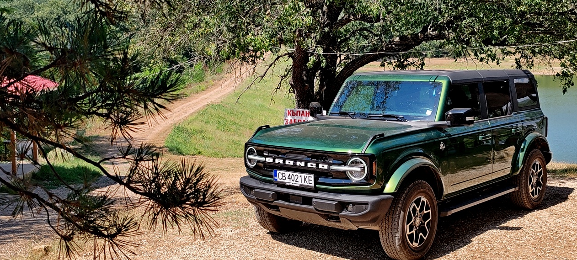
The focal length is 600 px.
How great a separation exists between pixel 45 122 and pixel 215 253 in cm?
371

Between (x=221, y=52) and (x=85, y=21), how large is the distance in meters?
8.65

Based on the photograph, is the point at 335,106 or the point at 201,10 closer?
the point at 335,106

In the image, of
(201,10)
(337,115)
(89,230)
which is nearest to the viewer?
(89,230)

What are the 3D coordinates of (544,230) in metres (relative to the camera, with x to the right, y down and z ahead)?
(3.04, 1.19, 7.02)

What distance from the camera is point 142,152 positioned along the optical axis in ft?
10.7

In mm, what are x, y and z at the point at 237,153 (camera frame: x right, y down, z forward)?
(-2073, 974, 24779)

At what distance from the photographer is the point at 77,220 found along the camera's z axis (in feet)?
10.6

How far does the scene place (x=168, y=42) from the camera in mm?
12500

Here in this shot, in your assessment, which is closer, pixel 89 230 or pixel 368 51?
pixel 89 230

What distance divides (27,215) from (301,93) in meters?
6.21

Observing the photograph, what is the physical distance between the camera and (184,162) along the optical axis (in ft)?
11.1

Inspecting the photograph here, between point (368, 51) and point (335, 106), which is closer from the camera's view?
point (335, 106)

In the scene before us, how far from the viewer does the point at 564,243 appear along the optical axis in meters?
6.54

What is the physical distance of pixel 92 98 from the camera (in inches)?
123

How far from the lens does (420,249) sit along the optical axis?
6004 mm

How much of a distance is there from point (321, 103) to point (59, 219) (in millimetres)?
10878

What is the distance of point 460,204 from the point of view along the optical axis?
6639 mm

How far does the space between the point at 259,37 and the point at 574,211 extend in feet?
19.3

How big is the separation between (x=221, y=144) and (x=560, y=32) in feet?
54.5

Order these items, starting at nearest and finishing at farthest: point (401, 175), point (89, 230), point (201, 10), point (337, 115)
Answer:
point (89, 230) < point (401, 175) < point (337, 115) < point (201, 10)

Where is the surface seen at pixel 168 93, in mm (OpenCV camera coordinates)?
(-626, -190, 3148)

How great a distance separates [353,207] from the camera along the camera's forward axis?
18.3 feet
